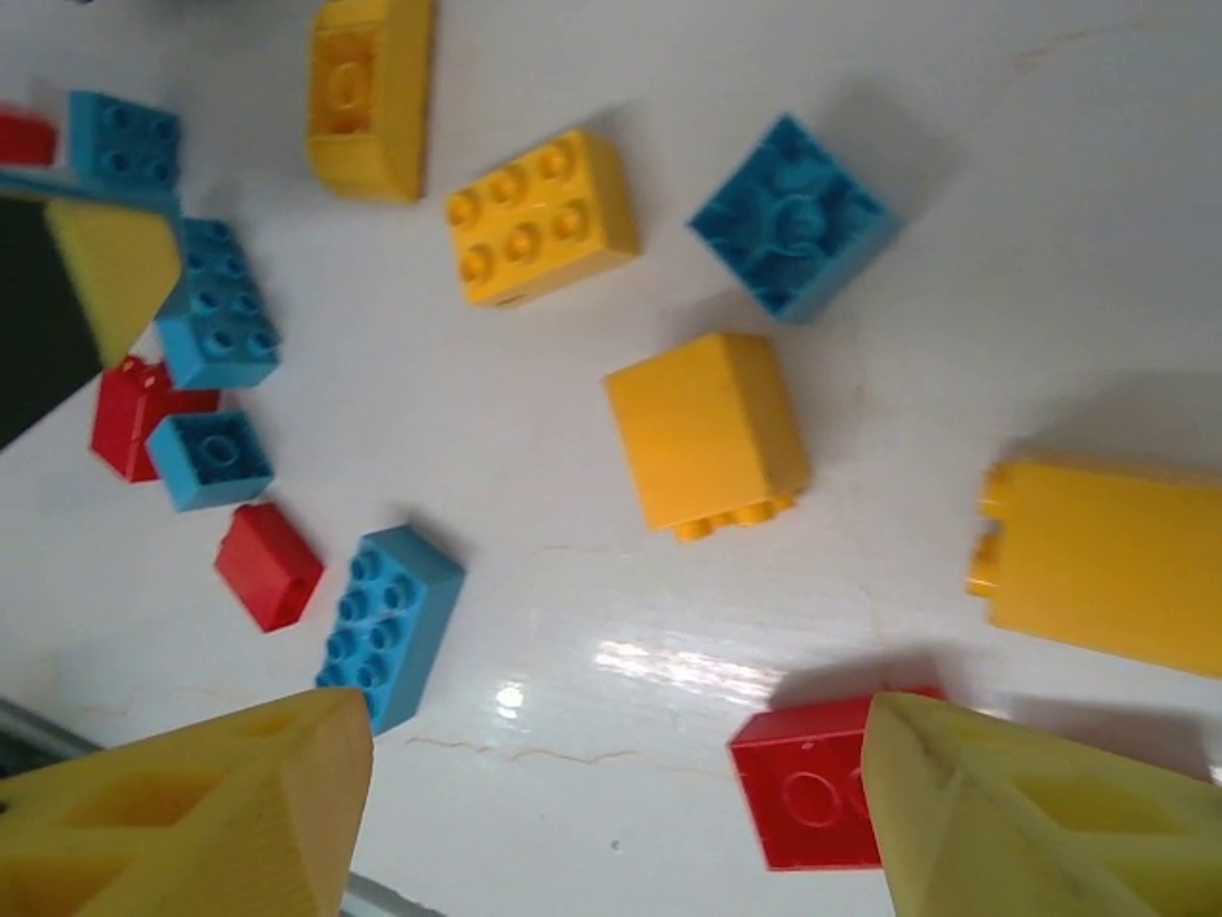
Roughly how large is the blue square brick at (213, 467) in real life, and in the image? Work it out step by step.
Real size: about 3.6 cm
Edge pixels: (187, 415), (231, 502)
Size in pixels = sqrt((231 - 187)^2 + (502 - 415)^2) = 97 px
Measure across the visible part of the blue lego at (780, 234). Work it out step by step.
Real size: about 3.2 cm
Edge pixels: (737, 278), (846, 169)
Size in pixels = sqrt((846 - 737)^2 + (278 - 169)^2) = 154 px
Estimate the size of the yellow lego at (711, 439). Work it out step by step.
Real size: about 4.1 cm
Edge pixels: (682, 347), (737, 522)
Size in pixels = sqrt((737 - 682)^2 + (522 - 347)^2) = 183 px
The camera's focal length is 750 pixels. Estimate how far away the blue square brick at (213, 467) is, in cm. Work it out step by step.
Distance from the camera = focal length * real size / size in pixels = 750 * 3.6 / 97 = 27.8 cm
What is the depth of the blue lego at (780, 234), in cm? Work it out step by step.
Distance from the camera = focal length * real size / size in pixels = 750 * 3.2 / 154 = 15.6 cm
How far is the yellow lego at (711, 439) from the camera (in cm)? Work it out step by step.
Distance from the camera = focal length * real size / size in pixels = 750 * 4.1 / 183 = 16.8 cm
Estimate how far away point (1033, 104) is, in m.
0.154
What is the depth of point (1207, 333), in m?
0.144
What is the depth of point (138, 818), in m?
0.071
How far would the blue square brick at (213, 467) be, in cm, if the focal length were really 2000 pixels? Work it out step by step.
Distance from the camera = focal length * real size / size in pixels = 2000 * 3.6 / 97 = 74.2 cm
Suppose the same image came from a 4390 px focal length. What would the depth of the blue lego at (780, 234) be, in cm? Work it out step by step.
Distance from the camera = focal length * real size / size in pixels = 4390 * 3.2 / 154 = 91.2 cm
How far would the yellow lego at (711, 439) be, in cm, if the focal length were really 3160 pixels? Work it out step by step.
Distance from the camera = focal length * real size / size in pixels = 3160 * 4.1 / 183 = 70.8 cm
